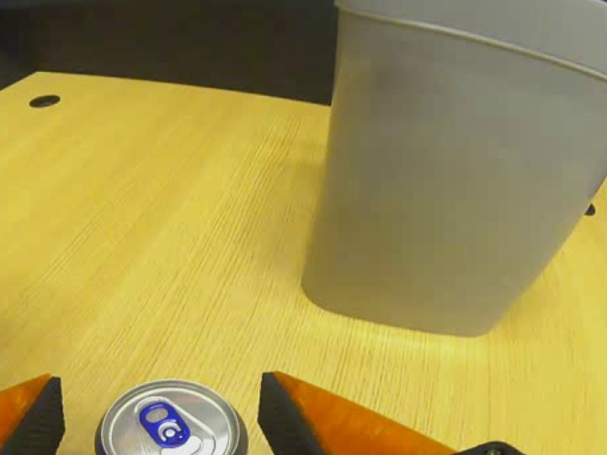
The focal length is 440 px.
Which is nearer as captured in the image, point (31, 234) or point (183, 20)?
point (31, 234)

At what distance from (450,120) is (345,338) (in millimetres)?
191

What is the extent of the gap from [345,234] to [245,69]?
45.6 cm

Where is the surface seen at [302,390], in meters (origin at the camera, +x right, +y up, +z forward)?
(0.003, -0.065, 0.142)

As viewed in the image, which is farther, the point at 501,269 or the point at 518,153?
the point at 501,269

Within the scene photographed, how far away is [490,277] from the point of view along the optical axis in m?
0.278

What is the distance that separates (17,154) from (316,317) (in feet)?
1.366

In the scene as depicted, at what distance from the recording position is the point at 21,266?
0.300 metres

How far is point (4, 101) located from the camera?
21.30 inches

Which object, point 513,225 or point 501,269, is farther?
point 501,269

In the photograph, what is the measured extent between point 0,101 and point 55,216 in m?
0.384

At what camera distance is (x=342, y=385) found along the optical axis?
27.8 centimetres

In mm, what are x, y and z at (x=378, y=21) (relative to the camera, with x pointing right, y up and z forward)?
(45, 111, 186)

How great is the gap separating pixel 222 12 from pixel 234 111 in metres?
0.174

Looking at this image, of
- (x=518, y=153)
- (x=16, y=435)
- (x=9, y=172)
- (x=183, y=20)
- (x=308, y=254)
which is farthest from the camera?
(x=183, y=20)

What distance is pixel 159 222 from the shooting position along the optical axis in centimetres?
37.9

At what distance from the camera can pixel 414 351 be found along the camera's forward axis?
0.312m

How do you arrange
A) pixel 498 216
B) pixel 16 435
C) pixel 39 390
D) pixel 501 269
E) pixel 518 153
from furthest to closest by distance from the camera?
pixel 501 269 → pixel 498 216 → pixel 518 153 → pixel 39 390 → pixel 16 435

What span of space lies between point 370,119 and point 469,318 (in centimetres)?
19.3

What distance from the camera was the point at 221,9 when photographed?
1.798ft

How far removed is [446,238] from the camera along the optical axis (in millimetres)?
261

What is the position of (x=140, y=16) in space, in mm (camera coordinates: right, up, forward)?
(-236, 385, 562)

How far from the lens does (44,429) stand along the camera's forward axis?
105mm
